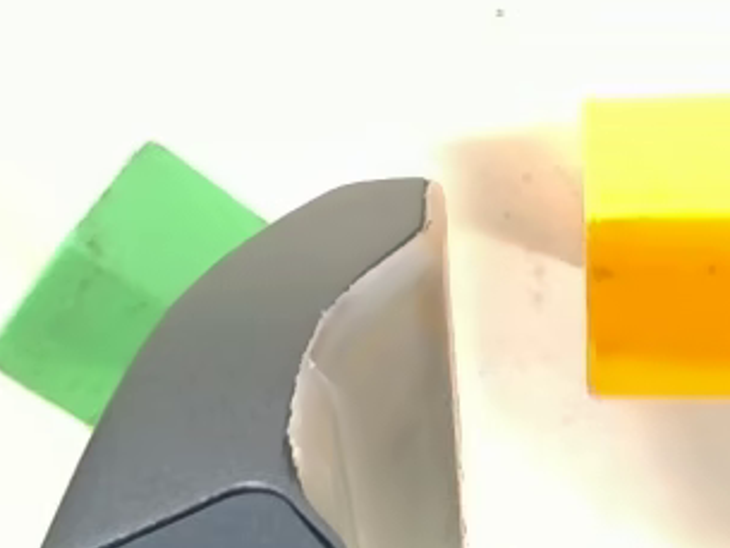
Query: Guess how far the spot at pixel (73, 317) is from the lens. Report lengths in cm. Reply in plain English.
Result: The spot at pixel (73, 317) sits 18 centimetres from the camera.
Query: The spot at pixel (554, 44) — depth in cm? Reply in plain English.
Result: Seen from the camera, the spot at pixel (554, 44) lies at a depth of 17 centimetres.
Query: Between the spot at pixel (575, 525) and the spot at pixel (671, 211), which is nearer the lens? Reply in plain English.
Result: Of the spot at pixel (671, 211) and the spot at pixel (575, 525), the shallower in depth is the spot at pixel (671, 211).
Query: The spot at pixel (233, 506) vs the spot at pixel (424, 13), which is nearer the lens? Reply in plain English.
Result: Of the two, the spot at pixel (233, 506) and the spot at pixel (424, 13), the one nearest the camera is the spot at pixel (233, 506).
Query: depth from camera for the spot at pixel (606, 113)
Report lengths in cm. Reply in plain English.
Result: The image puts the spot at pixel (606, 113) at a depth of 17 centimetres.
